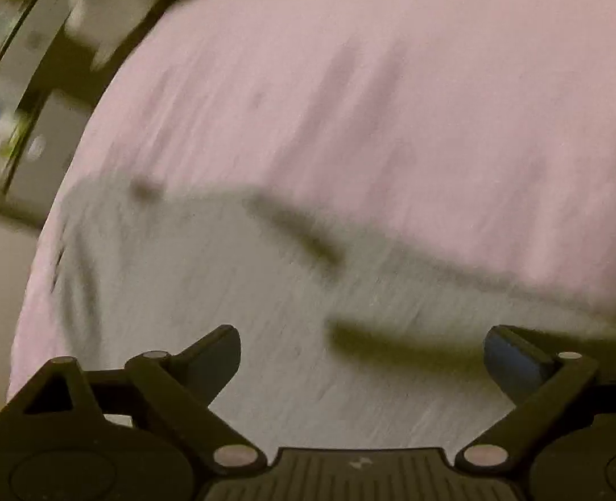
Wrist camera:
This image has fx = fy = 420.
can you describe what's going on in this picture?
a black gripper is reaching in from the bottom edge, over a rumpled piece of grey fabric. the fabric is lying on a pink cloth surface, and there's some blurry dark and greyish stuff in the top left corner. the whole image is pretty soft and out of focus.
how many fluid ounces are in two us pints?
two us pints is 32 us fluid ounces.
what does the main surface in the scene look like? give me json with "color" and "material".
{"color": "pink", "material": "cloth"}
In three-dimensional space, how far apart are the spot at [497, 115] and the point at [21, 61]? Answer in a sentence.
As the crow flies, the spot at [497, 115] to the point at [21, 61] is 67.9 in.
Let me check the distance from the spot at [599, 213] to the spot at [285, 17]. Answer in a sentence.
The spot at [599, 213] and the spot at [285, 17] sit about 12.3 in from each other.
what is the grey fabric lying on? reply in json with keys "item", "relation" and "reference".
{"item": "grey fabric", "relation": "on", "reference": "pink cloth"}
